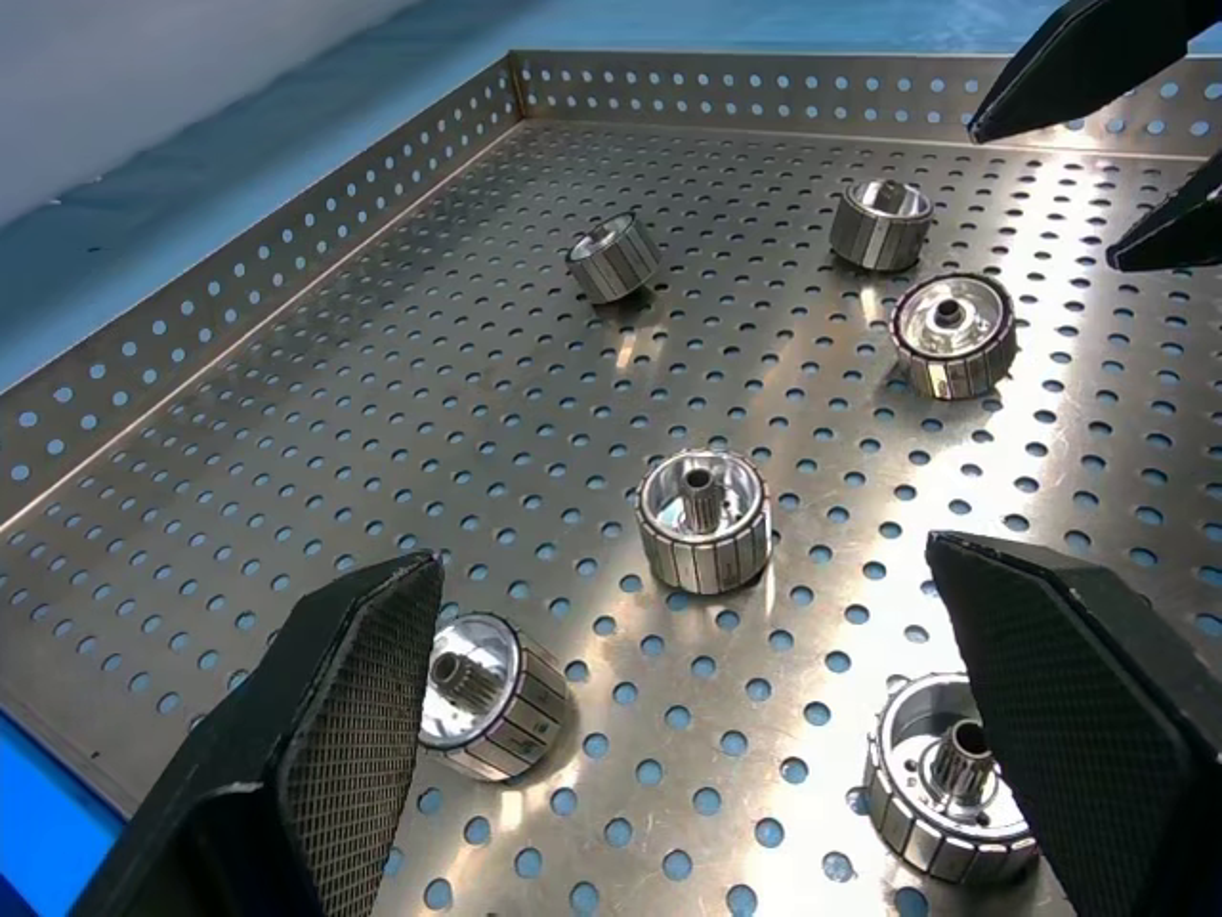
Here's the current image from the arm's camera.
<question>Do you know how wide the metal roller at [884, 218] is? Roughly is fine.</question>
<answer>3 cm</answer>
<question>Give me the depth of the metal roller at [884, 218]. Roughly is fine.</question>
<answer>28 cm</answer>
